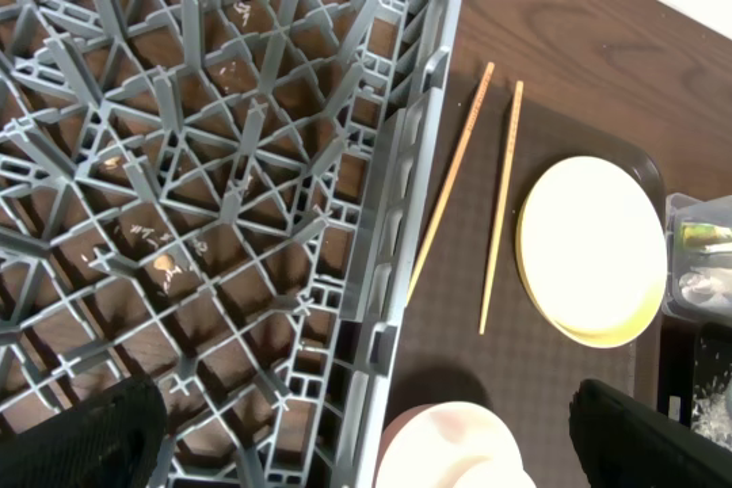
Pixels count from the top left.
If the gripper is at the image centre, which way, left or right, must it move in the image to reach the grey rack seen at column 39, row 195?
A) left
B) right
A
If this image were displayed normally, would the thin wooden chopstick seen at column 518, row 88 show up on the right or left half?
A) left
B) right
B
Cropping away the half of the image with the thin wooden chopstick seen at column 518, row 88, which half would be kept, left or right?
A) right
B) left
B
